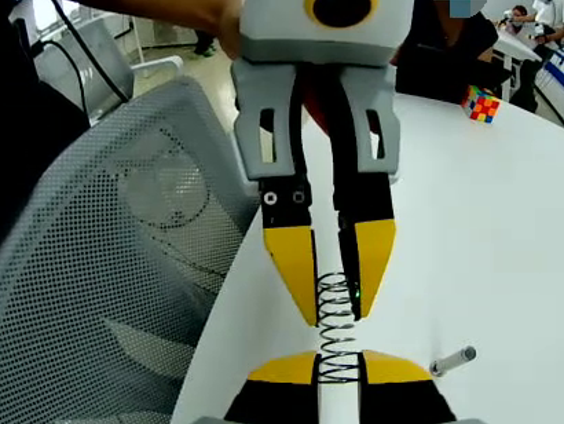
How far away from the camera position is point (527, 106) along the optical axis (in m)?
1.599

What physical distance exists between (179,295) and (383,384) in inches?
9.62

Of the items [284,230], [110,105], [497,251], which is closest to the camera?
[284,230]

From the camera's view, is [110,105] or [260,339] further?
[110,105]

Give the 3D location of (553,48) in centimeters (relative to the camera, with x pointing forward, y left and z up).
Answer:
(120.1, -197.2, 131.3)

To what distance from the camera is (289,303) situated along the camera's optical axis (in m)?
0.252

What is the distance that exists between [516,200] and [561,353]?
0.775 feet

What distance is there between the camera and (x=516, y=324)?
211mm

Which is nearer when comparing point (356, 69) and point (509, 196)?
point (356, 69)

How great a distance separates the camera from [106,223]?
0.706 ft

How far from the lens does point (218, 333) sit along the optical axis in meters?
0.236

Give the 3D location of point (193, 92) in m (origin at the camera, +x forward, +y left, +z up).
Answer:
(0.254, 0.089, 0.112)

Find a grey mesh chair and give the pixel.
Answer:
(117,249)

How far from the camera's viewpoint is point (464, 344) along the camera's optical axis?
0.686 ft

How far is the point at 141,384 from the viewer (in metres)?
0.228

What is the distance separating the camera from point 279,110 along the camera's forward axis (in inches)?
5.07

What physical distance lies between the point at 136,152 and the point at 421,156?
366 mm

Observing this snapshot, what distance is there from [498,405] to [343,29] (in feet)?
1.015
